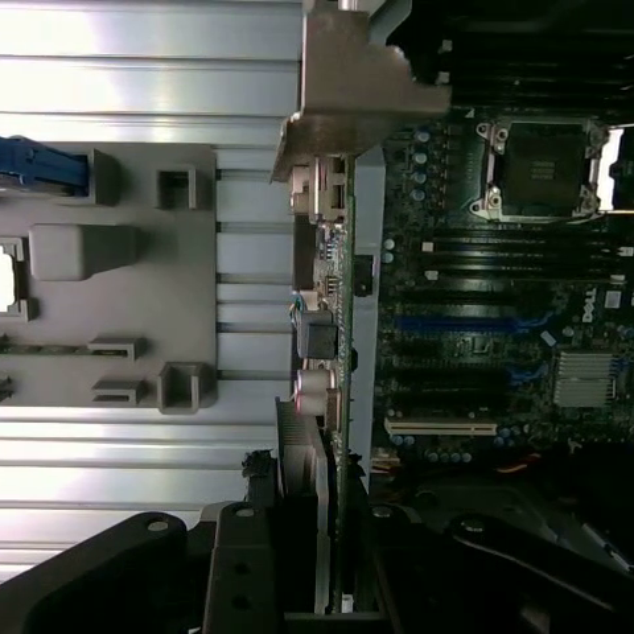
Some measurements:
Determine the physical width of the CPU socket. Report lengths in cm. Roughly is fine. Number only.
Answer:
8
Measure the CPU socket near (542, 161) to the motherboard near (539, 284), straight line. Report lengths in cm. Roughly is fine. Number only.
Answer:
9
